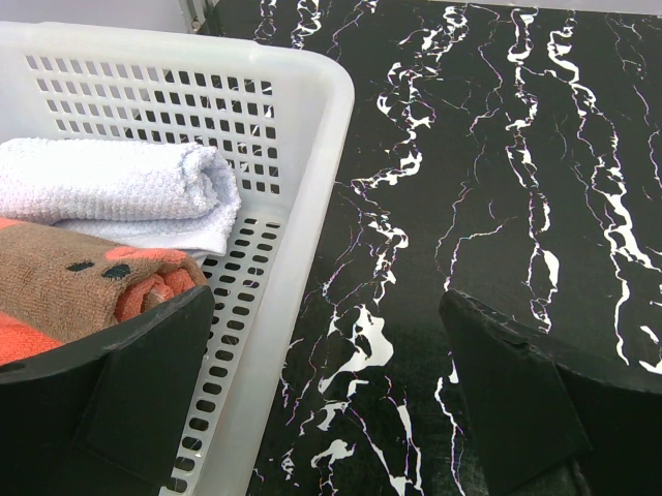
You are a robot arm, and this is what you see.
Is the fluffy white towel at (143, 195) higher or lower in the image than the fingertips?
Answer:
Higher.
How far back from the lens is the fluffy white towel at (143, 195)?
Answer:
232 millimeters.
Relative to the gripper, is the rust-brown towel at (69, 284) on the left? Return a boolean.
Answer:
True
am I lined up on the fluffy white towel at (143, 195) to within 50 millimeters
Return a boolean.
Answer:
False
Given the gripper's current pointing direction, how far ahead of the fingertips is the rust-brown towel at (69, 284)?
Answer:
21 millimeters.
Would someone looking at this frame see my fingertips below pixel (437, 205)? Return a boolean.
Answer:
True.
